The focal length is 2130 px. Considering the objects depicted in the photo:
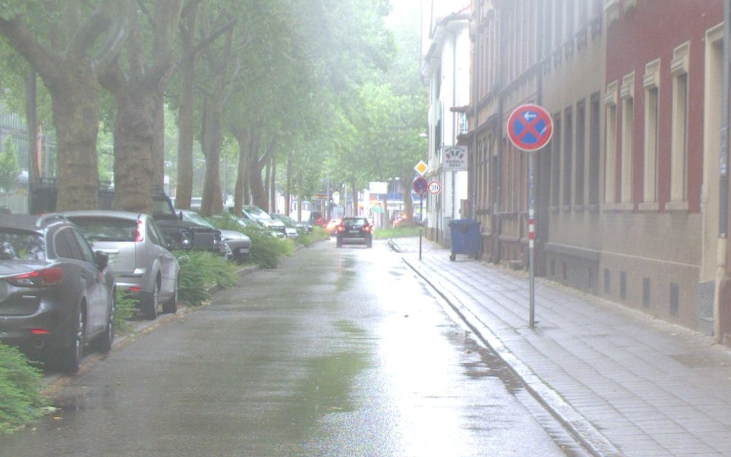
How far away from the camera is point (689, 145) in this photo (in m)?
27.8

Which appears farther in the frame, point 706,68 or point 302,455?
point 706,68

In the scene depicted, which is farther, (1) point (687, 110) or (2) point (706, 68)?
(1) point (687, 110)

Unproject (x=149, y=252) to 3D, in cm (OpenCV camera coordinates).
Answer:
(-294, 33, 2901)

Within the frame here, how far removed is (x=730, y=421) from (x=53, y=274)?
21.9 feet

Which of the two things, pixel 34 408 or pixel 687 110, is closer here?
pixel 34 408

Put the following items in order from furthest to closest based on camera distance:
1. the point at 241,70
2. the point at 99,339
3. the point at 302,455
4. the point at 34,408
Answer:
1. the point at 241,70
2. the point at 99,339
3. the point at 34,408
4. the point at 302,455

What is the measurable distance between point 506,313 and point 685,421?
16.6 metres

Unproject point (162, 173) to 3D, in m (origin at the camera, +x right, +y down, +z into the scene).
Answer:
(-4.22, -1.15, 44.41)

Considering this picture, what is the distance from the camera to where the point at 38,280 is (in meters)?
19.3

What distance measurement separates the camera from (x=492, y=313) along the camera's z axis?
1279 inches

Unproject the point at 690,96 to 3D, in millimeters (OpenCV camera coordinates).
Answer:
(4251, -1709, 27894)

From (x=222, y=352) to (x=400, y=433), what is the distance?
26.7ft

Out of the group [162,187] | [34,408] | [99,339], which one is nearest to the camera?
[34,408]

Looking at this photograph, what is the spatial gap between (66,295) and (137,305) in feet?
20.7

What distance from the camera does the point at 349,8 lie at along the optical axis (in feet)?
207

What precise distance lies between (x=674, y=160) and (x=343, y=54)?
46.5 meters

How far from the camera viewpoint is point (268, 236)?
6153 cm

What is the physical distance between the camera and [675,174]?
2997cm

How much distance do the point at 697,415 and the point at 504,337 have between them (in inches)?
431

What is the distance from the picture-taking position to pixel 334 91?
7838 cm

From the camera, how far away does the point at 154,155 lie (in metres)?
44.5

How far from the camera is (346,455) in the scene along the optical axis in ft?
46.7
